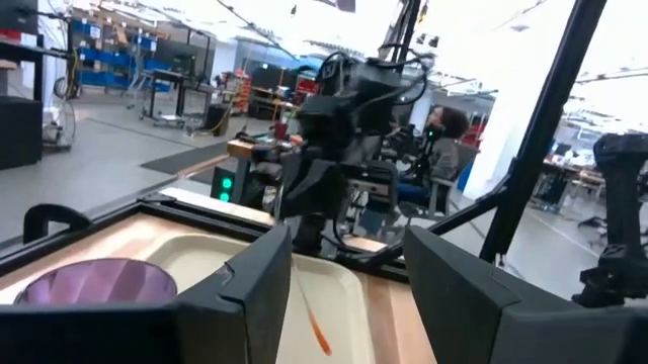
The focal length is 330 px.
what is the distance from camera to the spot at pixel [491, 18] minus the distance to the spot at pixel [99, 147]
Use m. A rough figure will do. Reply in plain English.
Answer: I'd say 0.8 meters.
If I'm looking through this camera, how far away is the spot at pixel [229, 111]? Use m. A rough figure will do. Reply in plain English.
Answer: It's roughly 5.5 meters from the lens.
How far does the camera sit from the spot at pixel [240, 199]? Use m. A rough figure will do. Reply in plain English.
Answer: Approximately 1.9 meters.
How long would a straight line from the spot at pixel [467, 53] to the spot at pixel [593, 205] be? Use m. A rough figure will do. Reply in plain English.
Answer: I'd say 2.9 meters.
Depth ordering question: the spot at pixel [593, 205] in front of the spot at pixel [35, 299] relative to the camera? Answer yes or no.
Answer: No.
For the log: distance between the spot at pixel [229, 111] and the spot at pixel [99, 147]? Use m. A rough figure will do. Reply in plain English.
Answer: Approximately 2.2 meters.
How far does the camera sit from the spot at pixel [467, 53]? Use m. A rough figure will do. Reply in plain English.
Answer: About 4.8 meters from the camera.
